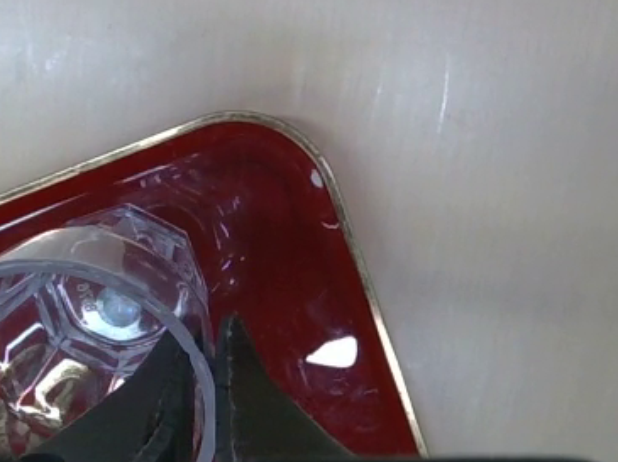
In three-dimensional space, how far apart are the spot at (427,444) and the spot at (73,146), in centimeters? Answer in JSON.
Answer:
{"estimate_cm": 15.1}
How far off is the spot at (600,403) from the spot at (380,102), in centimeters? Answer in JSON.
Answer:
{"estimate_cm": 11.9}
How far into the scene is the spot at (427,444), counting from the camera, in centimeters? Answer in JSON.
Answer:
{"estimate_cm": 22.6}
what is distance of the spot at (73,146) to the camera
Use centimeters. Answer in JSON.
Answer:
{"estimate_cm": 20.6}
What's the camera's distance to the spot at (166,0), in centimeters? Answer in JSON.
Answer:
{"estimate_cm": 19.8}
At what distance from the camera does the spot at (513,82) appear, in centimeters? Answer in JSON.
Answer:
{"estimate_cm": 20.3}
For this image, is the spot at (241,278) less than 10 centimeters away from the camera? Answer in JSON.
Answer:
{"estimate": false}
